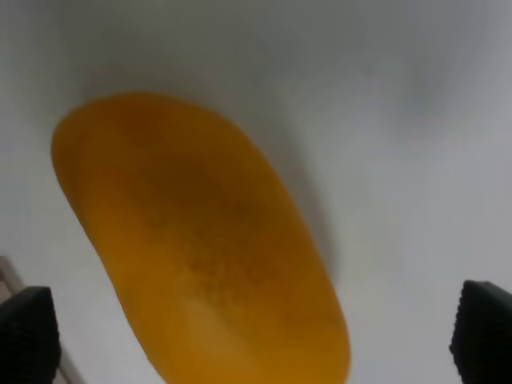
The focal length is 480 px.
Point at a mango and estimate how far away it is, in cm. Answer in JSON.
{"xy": [193, 249], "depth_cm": 12.7}
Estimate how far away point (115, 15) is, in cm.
15.6
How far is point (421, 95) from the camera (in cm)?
17.8
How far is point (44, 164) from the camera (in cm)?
16.5
